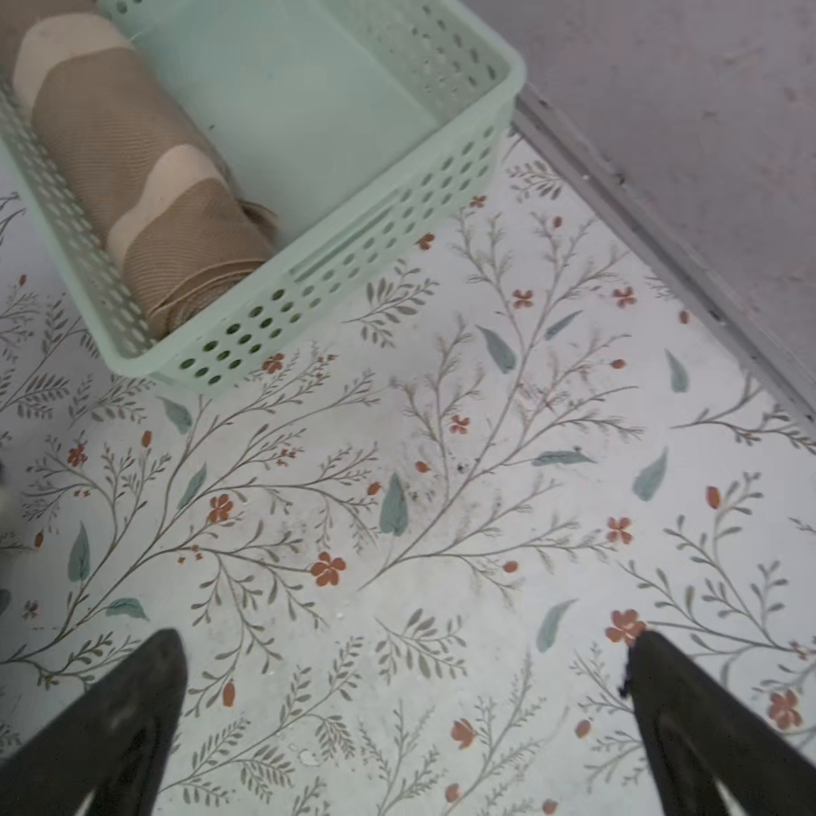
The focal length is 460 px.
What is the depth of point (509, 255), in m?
0.302
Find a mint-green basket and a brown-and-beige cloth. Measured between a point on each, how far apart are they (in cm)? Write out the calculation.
Mint-green basket: at (348, 100), depth: about 35.0 cm
Brown-and-beige cloth: at (185, 239), depth: about 24.1 cm
Gap in the image plane: about 15.3 cm
Depth gap = 35.0 - 24.1 = 10.9 cm
Total distance = sqrt(gap in the image plane^2 + depth gap^2) = sqrt(15.3^2 + 10.9^2) = 18.8 cm
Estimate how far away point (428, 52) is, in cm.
29.4
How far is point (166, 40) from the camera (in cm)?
38.5
